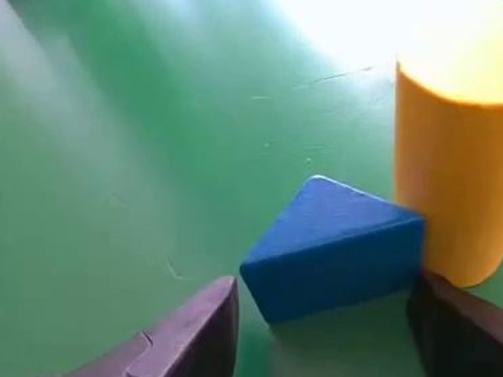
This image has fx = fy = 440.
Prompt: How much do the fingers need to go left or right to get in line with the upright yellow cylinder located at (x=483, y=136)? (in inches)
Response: Right 0.8 in

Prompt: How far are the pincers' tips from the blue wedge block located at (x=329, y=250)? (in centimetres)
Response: 1.7 cm

